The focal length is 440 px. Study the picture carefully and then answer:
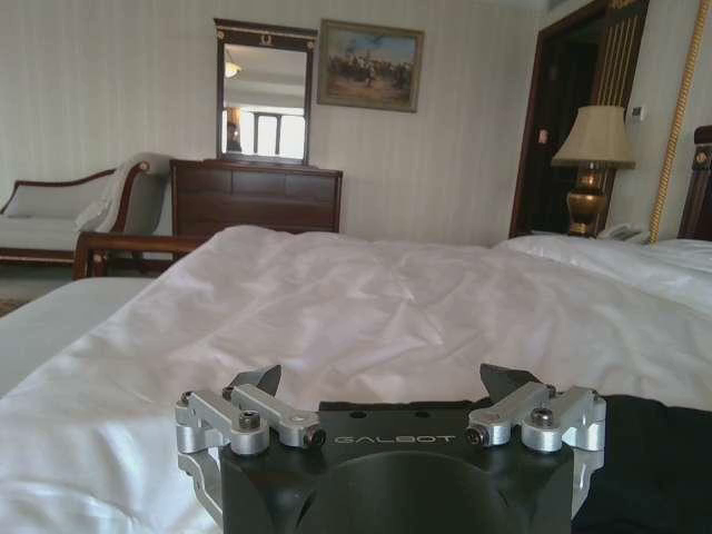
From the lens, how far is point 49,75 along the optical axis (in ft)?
10.128

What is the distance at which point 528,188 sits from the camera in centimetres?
365.4

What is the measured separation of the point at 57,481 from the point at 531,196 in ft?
12.608

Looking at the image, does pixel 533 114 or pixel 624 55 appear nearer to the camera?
pixel 624 55

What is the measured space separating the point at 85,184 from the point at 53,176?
28.9 cm

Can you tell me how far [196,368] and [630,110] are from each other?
9.514 feet

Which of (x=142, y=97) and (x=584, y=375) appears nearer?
(x=584, y=375)

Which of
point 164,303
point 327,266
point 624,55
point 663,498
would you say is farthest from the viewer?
point 624,55

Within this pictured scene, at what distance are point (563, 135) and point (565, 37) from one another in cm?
71.3

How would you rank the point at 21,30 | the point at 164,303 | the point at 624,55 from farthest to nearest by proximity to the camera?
the point at 21,30 → the point at 624,55 → the point at 164,303

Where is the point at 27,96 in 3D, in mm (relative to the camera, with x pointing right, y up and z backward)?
(-2353, 1254, -3095)

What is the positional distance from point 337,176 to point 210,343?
267.5 centimetres

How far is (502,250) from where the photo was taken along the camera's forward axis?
64.02 inches

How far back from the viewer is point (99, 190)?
3.176m

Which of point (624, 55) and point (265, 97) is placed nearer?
point (624, 55)

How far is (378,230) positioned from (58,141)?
2496mm

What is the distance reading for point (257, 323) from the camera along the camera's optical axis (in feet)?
2.016

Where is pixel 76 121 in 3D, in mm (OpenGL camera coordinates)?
(-2057, 1101, -3174)

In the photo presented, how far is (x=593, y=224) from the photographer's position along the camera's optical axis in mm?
2550

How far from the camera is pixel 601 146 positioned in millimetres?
2343

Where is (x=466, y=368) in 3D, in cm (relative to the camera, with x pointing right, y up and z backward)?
(13.4, -11.9, -54.2)

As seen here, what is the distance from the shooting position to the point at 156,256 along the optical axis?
3.481m

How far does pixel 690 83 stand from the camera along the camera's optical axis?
2.156m
